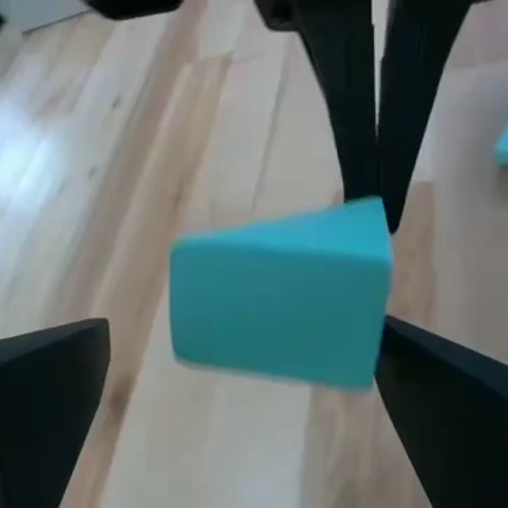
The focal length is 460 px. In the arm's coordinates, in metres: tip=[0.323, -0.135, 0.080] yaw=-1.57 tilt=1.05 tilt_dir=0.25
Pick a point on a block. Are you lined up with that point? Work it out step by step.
Block: pixel (280, 284)
Spot straight below the gripper: (237, 338)
Offset right in the image ≈ 0.015 m
Offset up in the image ≈ -0.001 m
Image right, in the arm's axes = (cos(yaw), sin(yaw)) = (cos(-1.57), sin(-1.57)) = (0.001, -1.000)
Image up, in the arm's axes = (-sin(yaw), cos(yaw)) = (1.000, 0.001)
Move = offset right × image right + offset up × image up = 0.015 × (0.001, -1.000) + (-0.001) × (1.000, 0.001) = (-0.001, -0.015) m
Target = tip + move = (0.323, -0.135) + (-0.001, -0.015) = (0.322, -0.150) m
Length of the move = √((-0.001)² + (-0.015)²) = 0.015 m
Lined up (within 0.02 m)? 0.015 < 0.02, so yes
